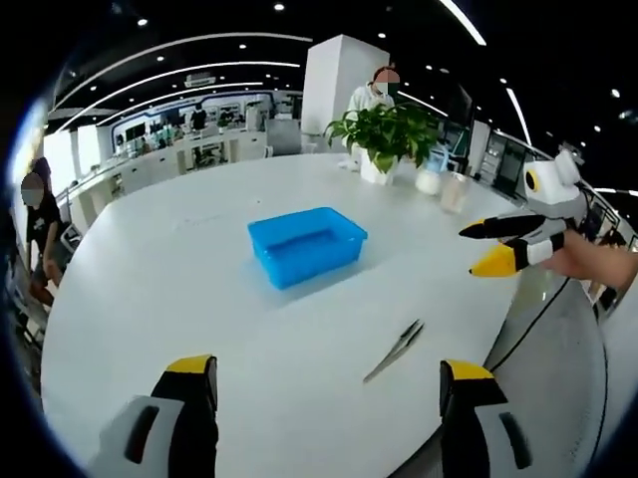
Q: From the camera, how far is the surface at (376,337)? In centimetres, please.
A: That's 25.0 cm.
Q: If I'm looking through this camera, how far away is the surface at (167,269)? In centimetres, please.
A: Roughly 29.8 cm from the viewpoint.
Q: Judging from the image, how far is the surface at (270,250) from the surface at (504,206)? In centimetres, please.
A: My estimate is 131.7 cm.
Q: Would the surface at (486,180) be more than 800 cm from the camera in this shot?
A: No.
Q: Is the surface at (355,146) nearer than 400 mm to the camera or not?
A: No.
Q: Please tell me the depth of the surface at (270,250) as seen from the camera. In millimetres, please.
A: It's about 365 mm away.
